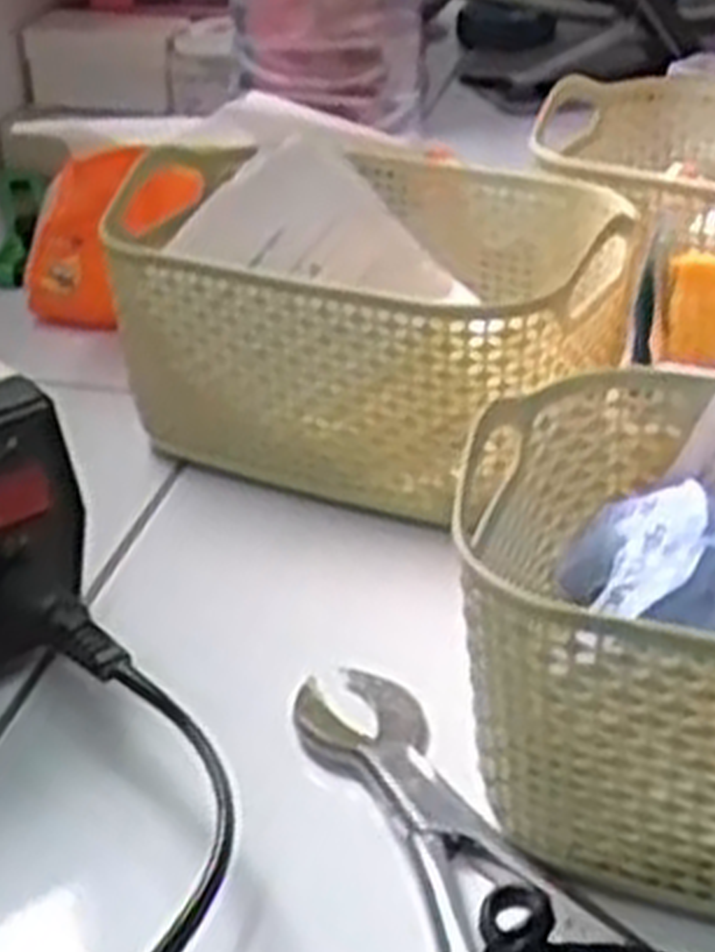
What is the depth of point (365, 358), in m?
0.510
